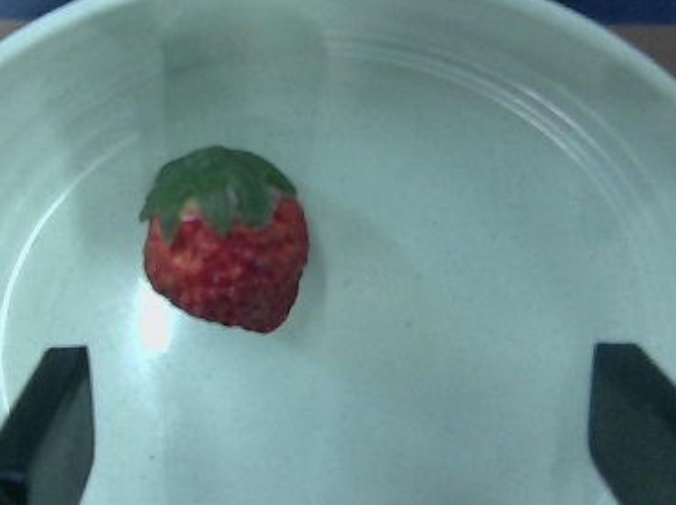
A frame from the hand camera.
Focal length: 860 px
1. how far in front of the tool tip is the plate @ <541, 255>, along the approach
2.0 cm
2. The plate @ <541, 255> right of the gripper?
yes
